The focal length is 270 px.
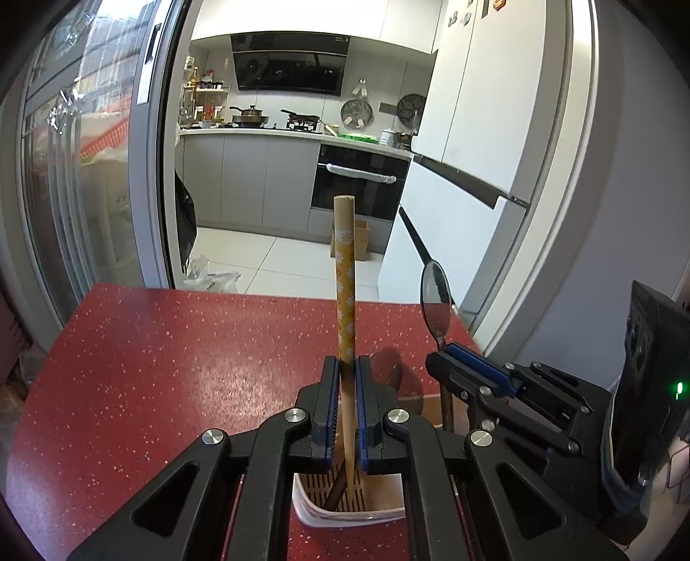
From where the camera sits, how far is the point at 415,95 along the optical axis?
1.653 metres

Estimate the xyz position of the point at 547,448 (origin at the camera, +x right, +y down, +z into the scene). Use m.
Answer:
(0.092, 0.071, 0.082)

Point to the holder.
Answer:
(349, 513)

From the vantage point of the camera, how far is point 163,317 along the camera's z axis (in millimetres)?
353

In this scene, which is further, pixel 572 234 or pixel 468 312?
pixel 468 312

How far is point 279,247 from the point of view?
176.6cm

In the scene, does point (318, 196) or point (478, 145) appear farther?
point (318, 196)

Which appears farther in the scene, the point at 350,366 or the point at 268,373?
the point at 268,373

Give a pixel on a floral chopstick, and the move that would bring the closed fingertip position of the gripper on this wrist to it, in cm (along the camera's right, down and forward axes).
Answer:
(346, 276), offset (-0.1, -4.2, -2.7)

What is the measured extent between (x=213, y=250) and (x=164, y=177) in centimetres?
138.0

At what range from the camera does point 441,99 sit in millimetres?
777

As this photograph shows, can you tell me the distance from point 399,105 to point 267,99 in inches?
42.10

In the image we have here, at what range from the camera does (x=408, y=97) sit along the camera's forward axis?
1668 millimetres

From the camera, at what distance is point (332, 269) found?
65.66 inches

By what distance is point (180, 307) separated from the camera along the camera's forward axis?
1.248 feet

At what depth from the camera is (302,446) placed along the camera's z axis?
0.226 ft

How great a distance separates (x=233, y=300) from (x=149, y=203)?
0.231 meters

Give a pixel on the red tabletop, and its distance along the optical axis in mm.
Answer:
(172, 367), 288 mm

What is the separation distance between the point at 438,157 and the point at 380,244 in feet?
3.691

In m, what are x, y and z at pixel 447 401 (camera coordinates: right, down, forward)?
(0.066, 0.071, 0.160)
